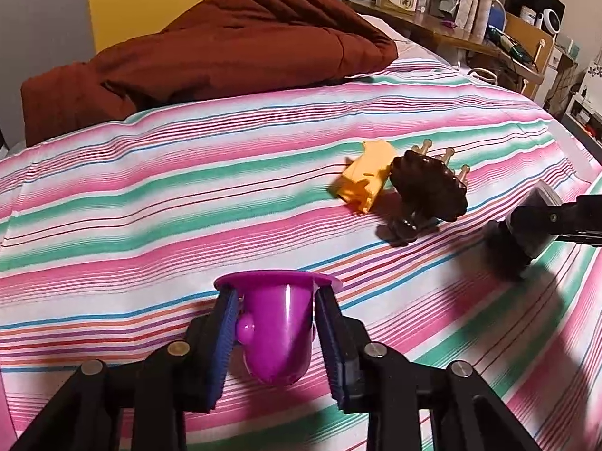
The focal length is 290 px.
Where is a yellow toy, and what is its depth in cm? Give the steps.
Position in the image: (366, 176)
Opposite edges: (346, 162), (384, 185)
Size in the image = √((384 - 346)² + (185 - 162)²) = 44 px
Actual size ≈ 3.2 cm
Depth = focal length × actual size / size in the image = 290 × 3.2 / 44 = 21.1 cm
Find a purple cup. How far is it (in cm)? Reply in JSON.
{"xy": [278, 326], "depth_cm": 9.9}
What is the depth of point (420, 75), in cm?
41.0
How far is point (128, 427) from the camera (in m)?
0.10
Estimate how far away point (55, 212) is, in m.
0.19
